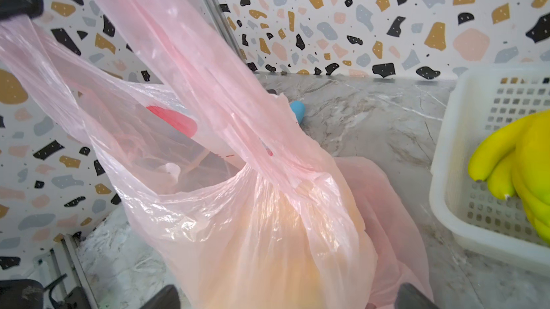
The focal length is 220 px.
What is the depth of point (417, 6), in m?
0.442
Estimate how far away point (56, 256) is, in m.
0.553
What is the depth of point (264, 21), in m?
0.670
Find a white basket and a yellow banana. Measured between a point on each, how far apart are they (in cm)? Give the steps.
White basket: at (498, 93), depth ≈ 32.5 cm
Yellow banana: at (498, 144), depth ≈ 30.3 cm
Difference in the image plane ≈ 7.5 cm
Depth difference = 32.5 - 30.3 = 2.2 cm
Total distance = √(difference in the image plane² + depth difference²) = √(7.5² + 2.2²) = 7.8 cm
